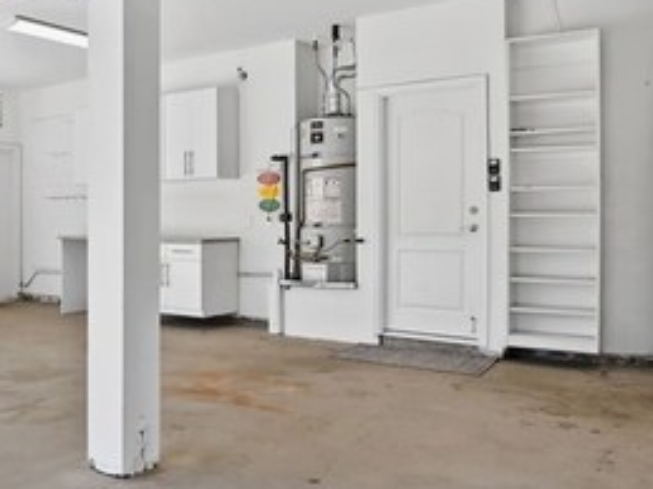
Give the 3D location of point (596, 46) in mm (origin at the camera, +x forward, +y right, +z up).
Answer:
(6059, 1948, 1493)

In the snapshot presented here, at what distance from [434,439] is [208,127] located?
172 inches

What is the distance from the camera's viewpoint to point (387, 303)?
6.69m

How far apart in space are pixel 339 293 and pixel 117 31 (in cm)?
413

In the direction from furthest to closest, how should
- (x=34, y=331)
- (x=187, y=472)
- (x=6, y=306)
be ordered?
(x=6, y=306)
(x=34, y=331)
(x=187, y=472)

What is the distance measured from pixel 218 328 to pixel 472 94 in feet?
10.6

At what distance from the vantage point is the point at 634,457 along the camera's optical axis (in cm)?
388

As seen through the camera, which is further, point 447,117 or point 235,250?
point 235,250

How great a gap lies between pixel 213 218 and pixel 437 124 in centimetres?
264

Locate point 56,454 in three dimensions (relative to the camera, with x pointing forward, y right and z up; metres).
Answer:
(3.39, -1.29, -1.01)

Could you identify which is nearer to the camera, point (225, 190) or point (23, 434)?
point (23, 434)

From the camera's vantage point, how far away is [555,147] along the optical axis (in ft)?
20.3

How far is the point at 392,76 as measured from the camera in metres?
6.54

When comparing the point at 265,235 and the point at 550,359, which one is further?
the point at 265,235

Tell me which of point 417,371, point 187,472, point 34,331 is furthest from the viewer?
point 34,331

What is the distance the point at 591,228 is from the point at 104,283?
4.19 metres

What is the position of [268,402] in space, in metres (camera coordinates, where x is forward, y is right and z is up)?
(4.61, -0.38, -0.96)

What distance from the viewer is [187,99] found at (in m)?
7.44

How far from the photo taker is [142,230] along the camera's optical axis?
3.19m

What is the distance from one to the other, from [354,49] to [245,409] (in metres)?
3.97

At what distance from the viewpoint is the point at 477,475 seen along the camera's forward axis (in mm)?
3501

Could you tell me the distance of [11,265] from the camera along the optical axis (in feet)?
30.1

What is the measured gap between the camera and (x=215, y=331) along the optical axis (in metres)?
7.25
